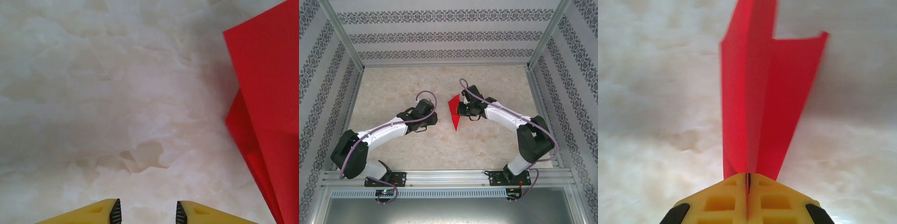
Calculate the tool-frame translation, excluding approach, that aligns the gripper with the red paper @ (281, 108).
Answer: right by 10.0 cm; up by 1.8 cm
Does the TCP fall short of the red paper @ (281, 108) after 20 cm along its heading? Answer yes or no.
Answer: no
